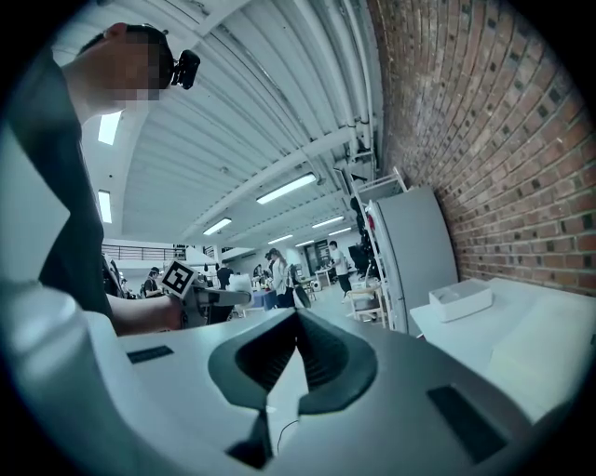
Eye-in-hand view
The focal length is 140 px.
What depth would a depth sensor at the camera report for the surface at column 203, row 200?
approximately 2.66 m

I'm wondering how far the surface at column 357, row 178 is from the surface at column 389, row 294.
approximately 1.89 m

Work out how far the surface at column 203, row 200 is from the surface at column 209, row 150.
approximately 1.40 m

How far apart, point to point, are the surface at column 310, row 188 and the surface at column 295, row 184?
approximately 1.06 m

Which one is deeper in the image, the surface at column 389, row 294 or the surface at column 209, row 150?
the surface at column 209, row 150

